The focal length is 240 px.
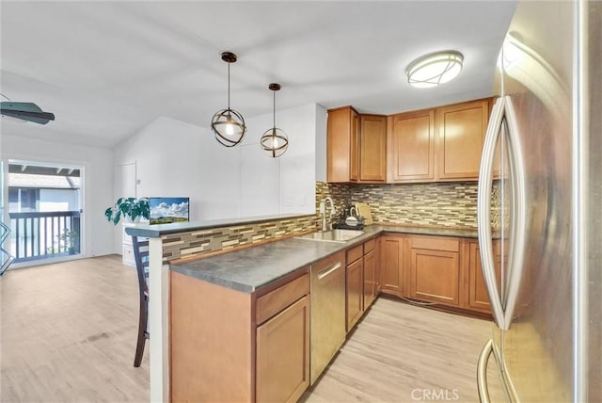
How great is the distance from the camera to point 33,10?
5.21 feet

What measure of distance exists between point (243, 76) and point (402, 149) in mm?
2078

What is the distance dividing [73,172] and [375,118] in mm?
6252

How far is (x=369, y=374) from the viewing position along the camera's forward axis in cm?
173

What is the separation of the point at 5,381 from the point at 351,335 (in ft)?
8.32

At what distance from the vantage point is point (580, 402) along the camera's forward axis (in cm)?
37

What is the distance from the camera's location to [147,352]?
1990 millimetres

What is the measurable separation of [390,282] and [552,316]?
8.62 feet

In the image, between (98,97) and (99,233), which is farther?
(99,233)

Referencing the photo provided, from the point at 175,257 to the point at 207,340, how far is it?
0.48 metres

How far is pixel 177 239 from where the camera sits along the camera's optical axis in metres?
1.40

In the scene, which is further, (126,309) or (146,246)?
(126,309)

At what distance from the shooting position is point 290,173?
10.0ft

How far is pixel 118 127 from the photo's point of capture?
16.1 feet

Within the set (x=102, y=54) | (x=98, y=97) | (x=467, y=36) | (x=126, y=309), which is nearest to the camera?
(x=467, y=36)

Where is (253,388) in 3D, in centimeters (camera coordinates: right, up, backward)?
(-21, -83, -108)

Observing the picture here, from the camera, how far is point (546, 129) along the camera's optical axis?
0.49 metres

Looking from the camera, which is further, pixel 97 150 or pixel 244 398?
pixel 97 150

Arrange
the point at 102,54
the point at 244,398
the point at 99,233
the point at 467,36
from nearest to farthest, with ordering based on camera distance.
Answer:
the point at 244,398 → the point at 467,36 → the point at 102,54 → the point at 99,233

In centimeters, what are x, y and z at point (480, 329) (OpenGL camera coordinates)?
(170, -121, -231)

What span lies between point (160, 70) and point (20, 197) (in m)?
4.84

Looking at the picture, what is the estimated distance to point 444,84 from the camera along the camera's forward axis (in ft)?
7.72

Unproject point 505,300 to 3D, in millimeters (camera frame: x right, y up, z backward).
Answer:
(591, -287, -703)
